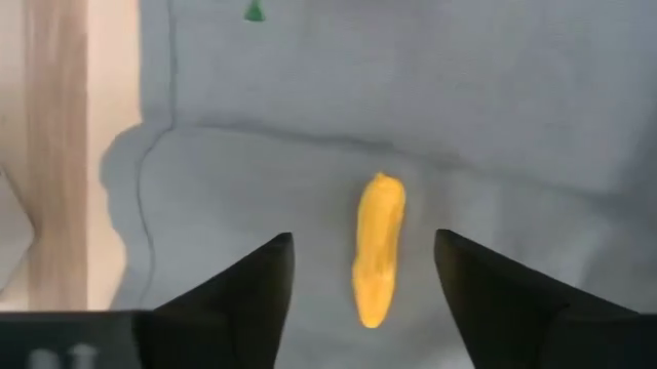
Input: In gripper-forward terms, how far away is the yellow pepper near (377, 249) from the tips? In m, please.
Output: 0.01 meters.
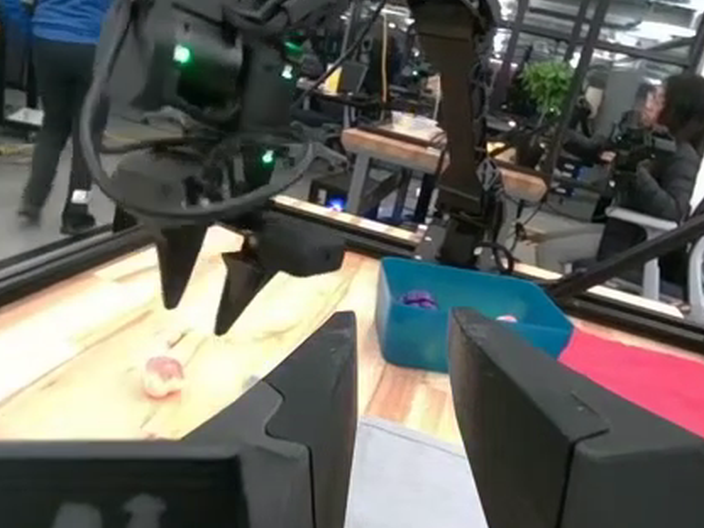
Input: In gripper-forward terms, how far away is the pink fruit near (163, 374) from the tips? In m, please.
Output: 0.26 meters.
